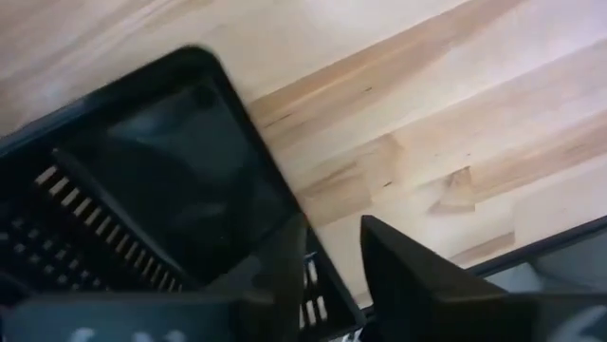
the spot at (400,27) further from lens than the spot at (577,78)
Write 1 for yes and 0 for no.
0
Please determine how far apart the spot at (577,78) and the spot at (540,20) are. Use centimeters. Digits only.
4.7
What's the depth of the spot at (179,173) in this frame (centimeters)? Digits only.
16.3
